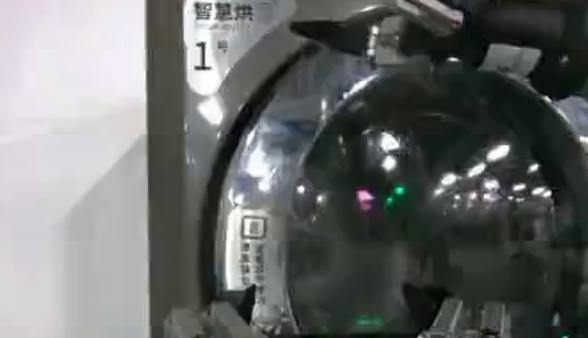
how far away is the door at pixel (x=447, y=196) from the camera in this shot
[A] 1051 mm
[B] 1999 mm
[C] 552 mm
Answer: C
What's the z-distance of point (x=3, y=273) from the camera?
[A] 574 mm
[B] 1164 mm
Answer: B
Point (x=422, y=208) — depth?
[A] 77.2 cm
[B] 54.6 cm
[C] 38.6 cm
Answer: B
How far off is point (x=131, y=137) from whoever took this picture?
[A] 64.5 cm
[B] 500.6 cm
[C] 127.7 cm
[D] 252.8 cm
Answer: C
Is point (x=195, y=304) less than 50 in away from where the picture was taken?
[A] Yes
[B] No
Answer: A
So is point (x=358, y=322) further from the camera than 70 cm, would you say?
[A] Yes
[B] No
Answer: B
